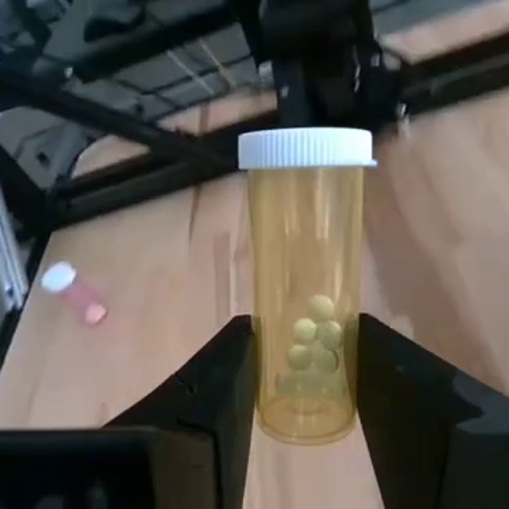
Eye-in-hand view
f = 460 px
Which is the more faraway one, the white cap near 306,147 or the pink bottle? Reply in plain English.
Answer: I'd go with the pink bottle.
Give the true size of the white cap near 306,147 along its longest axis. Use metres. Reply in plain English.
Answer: About 0.027 metres.
